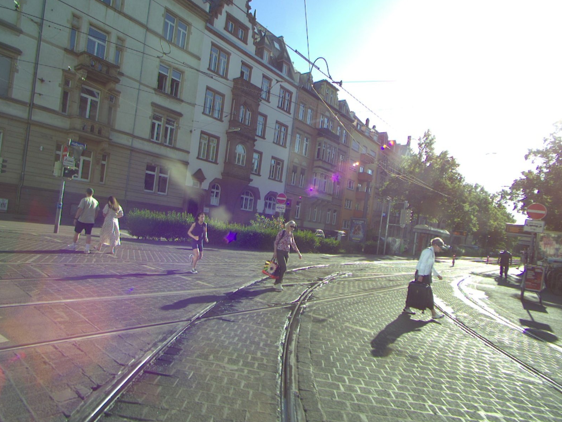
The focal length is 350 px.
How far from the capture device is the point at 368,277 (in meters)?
14.5

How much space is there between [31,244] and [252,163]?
2652cm

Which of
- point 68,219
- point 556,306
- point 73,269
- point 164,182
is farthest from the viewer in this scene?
point 164,182

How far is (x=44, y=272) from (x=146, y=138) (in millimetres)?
20869

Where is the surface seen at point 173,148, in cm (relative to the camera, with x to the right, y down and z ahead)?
(-883, -494, 2838)

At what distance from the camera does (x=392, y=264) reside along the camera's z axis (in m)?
23.6

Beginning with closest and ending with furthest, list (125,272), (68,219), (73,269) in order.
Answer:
(73,269), (125,272), (68,219)

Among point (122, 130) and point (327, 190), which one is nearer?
point (122, 130)

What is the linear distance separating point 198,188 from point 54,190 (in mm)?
11811

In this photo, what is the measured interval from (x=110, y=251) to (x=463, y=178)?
60595 millimetres

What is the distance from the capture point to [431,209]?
48375mm

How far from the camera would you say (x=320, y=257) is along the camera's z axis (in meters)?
20.7

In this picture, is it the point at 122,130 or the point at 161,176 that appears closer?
the point at 122,130

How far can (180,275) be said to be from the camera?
9131 millimetres

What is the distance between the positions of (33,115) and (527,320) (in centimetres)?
2535

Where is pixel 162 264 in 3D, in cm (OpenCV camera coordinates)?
(-363, 156, 1041)

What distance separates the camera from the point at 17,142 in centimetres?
1984

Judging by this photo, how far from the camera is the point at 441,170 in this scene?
158ft

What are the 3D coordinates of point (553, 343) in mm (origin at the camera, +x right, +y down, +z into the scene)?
(5542, 2616, 7408)

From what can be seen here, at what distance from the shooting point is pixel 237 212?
34722 mm

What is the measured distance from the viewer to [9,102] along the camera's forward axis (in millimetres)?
19361

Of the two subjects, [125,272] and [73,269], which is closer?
[73,269]

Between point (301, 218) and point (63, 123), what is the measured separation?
1122 inches
